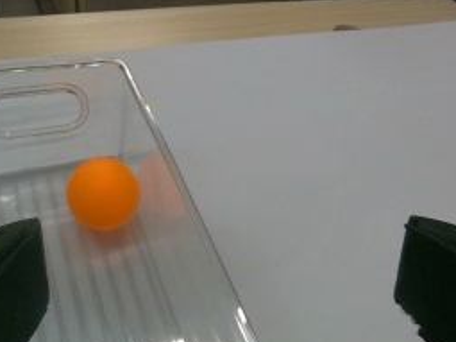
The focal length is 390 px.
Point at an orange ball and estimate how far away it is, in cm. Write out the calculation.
Pixel: (102, 185)
Edge pixels: (103, 158), (103, 230)
Apparent size = 230 - 158 = 72 px
Real size ≈ 3.6 cm
Distance = focal length * real size / apparent size = 390 * 3.6 / 72 = 19.5 cm
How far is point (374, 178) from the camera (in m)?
0.29
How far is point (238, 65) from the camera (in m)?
0.35
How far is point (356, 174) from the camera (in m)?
0.29
